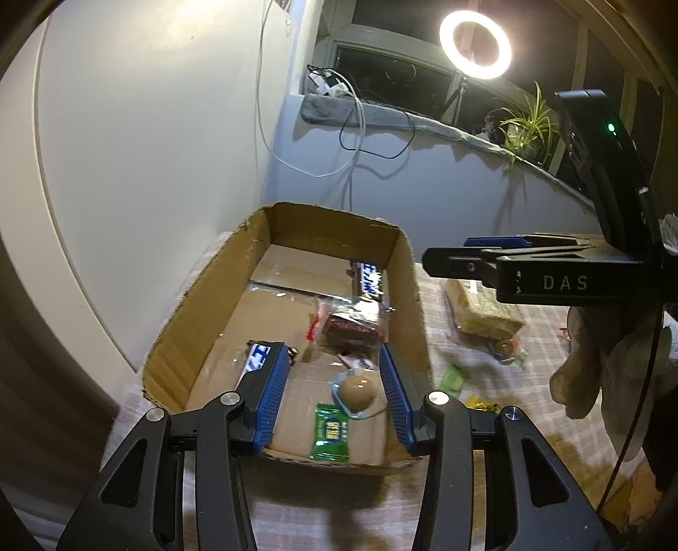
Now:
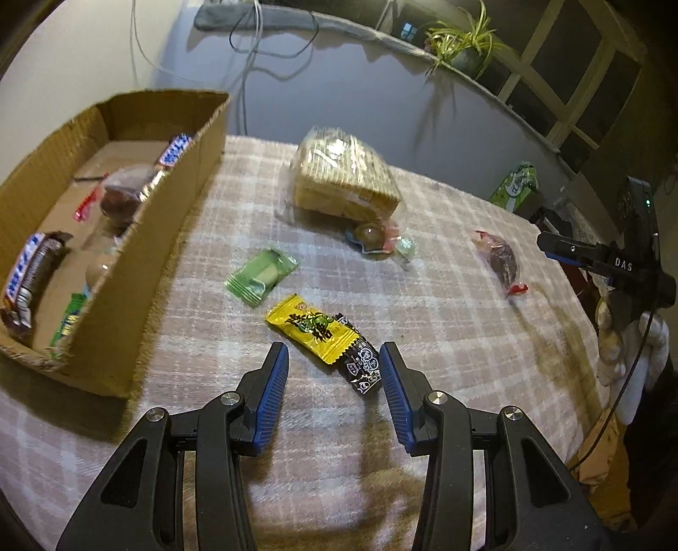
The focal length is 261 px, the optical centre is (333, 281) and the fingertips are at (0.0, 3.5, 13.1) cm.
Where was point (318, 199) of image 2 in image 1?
[478, 327]
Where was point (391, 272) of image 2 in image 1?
[516, 372]
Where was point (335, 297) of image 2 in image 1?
[491, 393]
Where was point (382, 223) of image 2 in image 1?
[513, 340]
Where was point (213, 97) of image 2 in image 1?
[386, 229]
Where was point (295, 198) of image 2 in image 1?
[460, 324]
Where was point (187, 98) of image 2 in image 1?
[359, 223]
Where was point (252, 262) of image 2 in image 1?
[448, 375]
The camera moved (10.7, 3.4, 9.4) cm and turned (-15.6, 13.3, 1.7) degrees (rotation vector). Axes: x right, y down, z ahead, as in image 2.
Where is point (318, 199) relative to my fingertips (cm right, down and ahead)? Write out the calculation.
In image 1: (478, 327)
Lens distortion: too large to triangulate
Depth by eye ≈ 18.7 cm
Right of the camera ≈ -1.2 cm
Down from the camera ≈ -6.1 cm
From the fingertips = (right, down, depth) - fingertips = (-1.2, -6.1, 18.7) - (0.0, 3.5, 13.1) = (-1.2, -9.6, 5.6) cm
Between the fingers? no
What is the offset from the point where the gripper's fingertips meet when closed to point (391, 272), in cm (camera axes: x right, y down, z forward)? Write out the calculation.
In image 1: (516, 372)
Lens distortion: too large to triangulate
Depth by eye ≈ 20.4 cm
Right of the camera = (x - centre x) × depth / focal length = (391 - 333) × 20.4 / 261 = 4.5 cm
Down from the camera = (y - centre y) × depth / focal length = (272 - 281) × 20.4 / 261 = -0.7 cm
From the fingertips = (right, down, depth) - fingertips = (4.5, -0.7, 20.4) - (0.0, 3.5, 13.1) = (4.5, -4.2, 7.3) cm
Between the fingers? no
